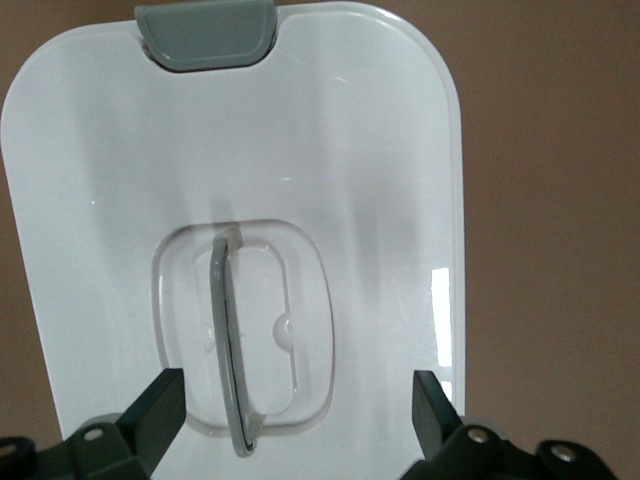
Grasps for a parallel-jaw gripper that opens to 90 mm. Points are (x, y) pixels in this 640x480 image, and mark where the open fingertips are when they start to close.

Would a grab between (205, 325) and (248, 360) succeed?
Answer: No

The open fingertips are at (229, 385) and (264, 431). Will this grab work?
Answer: No

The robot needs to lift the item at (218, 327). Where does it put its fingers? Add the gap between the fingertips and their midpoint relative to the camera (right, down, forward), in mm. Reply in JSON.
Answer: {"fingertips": [[200, 344], [254, 340]], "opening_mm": 29, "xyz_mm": [-51, 52, 204]}

